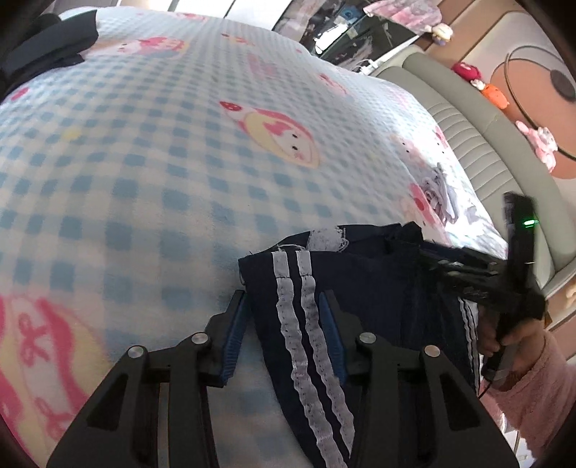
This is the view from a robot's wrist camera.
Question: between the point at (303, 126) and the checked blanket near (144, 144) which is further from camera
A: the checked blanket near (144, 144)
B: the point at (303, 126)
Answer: B

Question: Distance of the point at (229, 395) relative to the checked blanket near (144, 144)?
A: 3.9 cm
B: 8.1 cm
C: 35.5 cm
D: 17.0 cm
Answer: D

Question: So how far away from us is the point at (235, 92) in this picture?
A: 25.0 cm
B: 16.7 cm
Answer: A

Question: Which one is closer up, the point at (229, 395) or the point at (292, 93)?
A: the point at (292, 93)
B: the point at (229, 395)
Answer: B

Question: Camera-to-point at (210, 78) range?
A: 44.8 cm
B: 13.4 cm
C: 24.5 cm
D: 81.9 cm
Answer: C

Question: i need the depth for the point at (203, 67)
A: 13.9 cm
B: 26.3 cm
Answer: B

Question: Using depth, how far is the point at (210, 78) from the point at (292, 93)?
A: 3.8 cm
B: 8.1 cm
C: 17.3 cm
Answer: C

